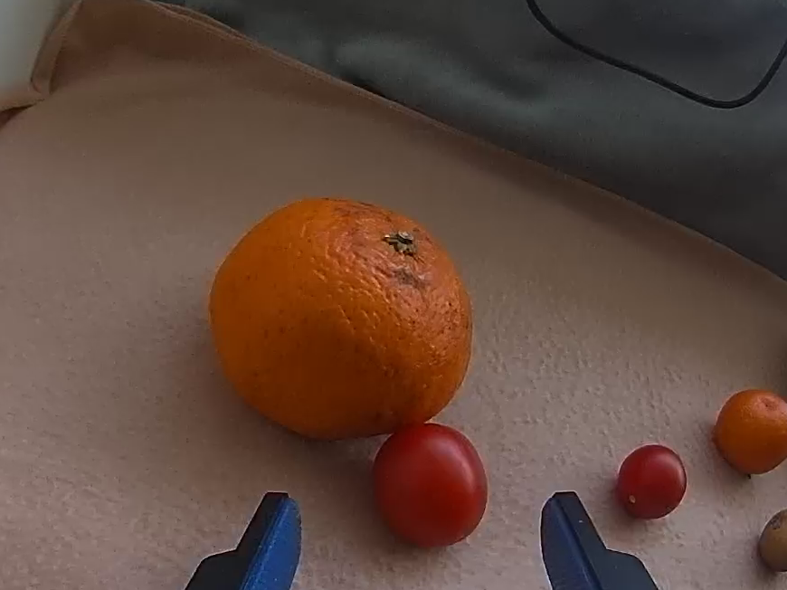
> For a two-finger grasp, how wide is the large orange seen at (x=340, y=317)?
A) 4 cm
B) 7 cm
C) 3 cm
D) 2 cm
B)
> For my lab report, what is the width of the red tomato seen at (x=429, y=484) (cm)? A rough figure will do.
3 cm
> What's the depth to the large orange seen at (x=340, y=317)?
A) 13 cm
B) 25 cm
C) 18 cm
A)
